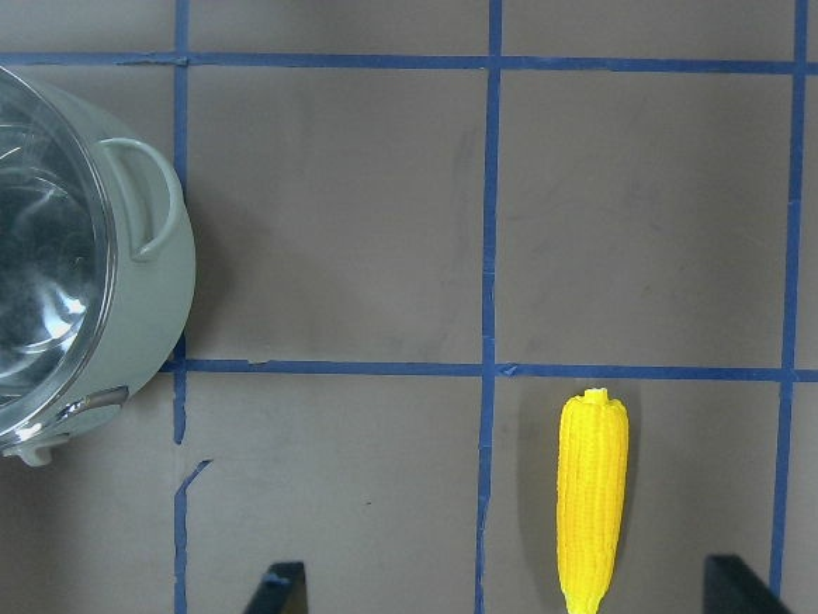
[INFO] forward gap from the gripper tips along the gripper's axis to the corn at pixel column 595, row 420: 31.1 centimetres
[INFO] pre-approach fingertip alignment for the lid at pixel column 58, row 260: left by 29.5 centimetres, up by 8.2 centimetres
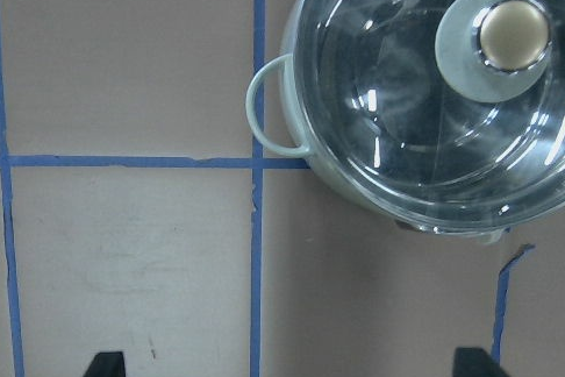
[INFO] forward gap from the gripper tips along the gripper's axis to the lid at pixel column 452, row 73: 19.4 centimetres
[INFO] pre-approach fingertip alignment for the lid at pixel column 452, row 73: right by 10.7 centimetres, up by 9.7 centimetres
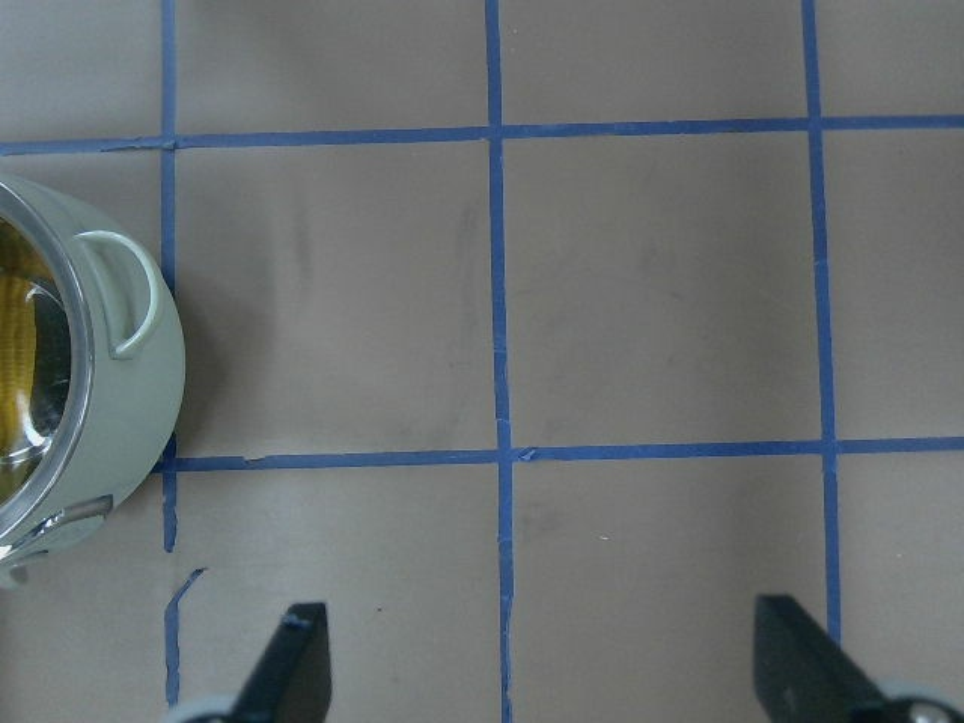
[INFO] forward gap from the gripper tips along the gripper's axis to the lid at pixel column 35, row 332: 30.6 centimetres
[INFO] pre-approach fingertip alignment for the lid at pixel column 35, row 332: left by 31.3 centimetres, up by 4.7 centimetres
